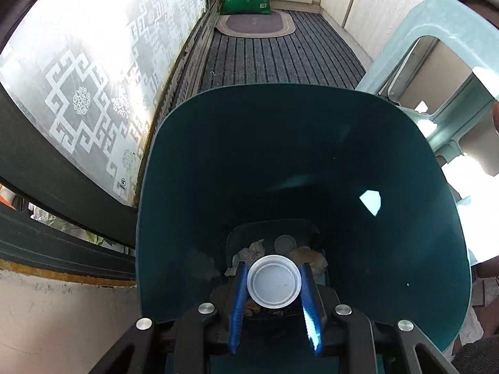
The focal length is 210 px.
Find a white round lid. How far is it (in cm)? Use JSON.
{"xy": [274, 286], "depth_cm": 11.4}
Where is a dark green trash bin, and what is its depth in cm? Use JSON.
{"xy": [310, 166], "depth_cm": 25.4}
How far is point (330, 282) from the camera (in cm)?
35.5
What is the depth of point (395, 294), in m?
0.196
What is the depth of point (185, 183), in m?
0.161
